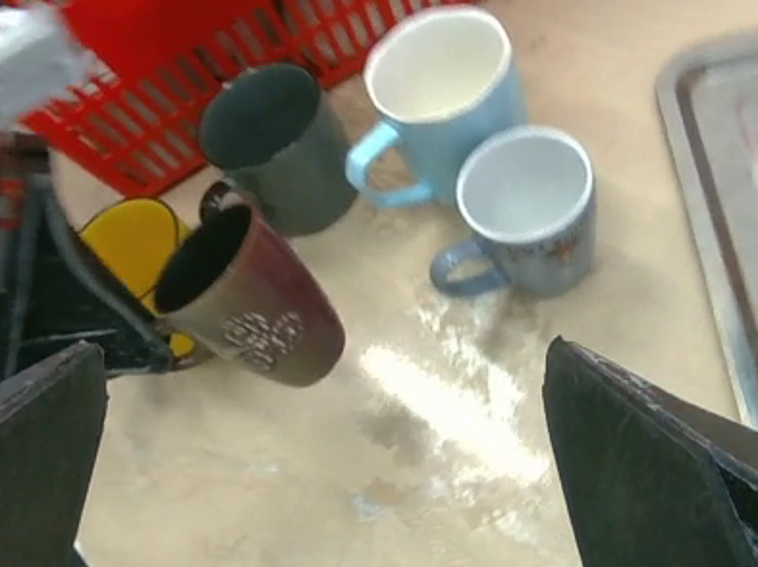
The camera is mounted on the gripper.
> Is the horizontal gap from the mug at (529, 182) to the right edge bigger than half the image width?
no
> To tow the mug toward the nearer side edge of the picture, do you pull it right?
yes
